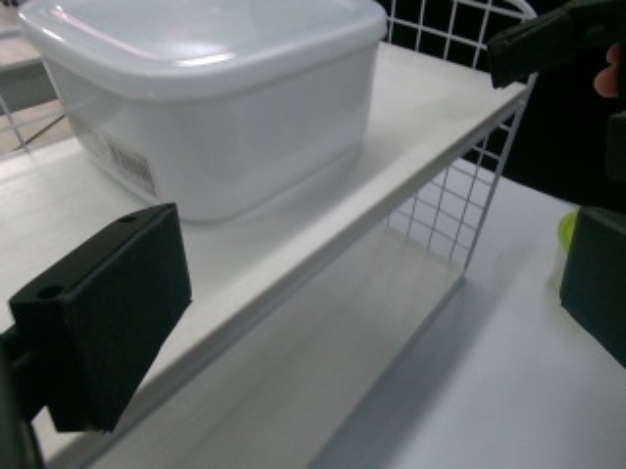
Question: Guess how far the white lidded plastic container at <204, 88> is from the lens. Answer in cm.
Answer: approx. 13.8 centimeters

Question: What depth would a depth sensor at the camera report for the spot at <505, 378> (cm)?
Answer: approx. 33.8 centimeters

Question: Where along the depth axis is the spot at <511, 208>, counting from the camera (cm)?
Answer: approx. 50.3 centimeters

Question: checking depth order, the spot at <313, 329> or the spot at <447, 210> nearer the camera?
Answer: the spot at <313, 329>

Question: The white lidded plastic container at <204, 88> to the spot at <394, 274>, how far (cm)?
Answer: approx. 29.9 centimeters

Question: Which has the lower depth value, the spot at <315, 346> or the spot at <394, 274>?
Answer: the spot at <315, 346>

